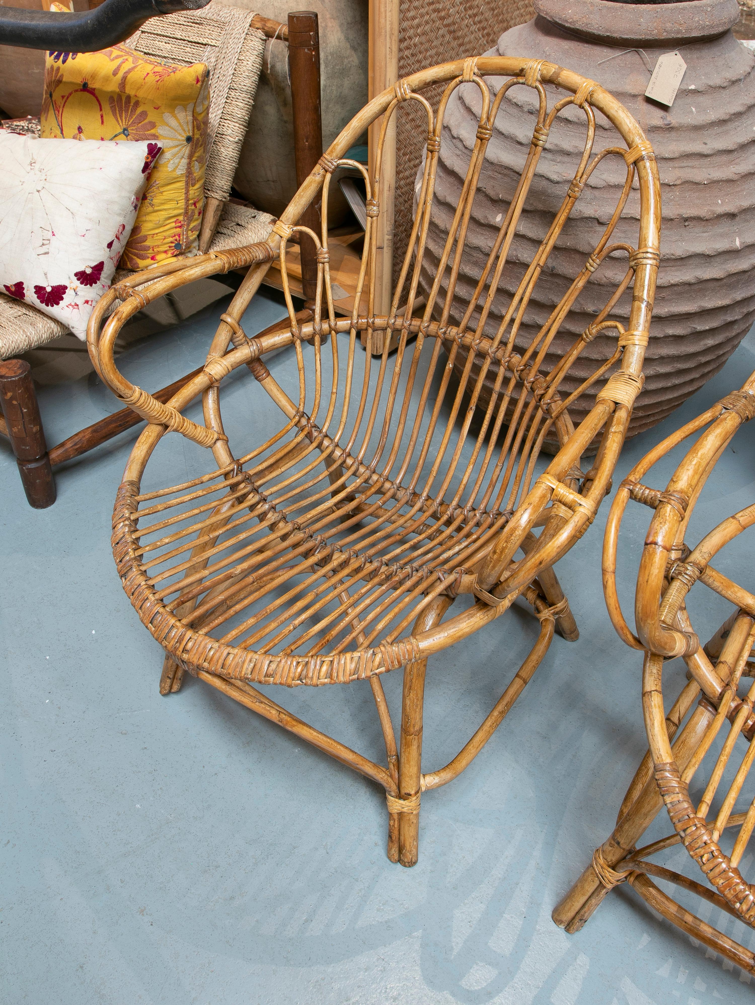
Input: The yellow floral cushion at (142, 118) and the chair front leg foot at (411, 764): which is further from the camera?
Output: yellow floral cushion
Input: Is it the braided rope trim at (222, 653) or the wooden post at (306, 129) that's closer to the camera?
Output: braided rope trim
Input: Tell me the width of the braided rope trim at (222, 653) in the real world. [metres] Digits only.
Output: 0.04
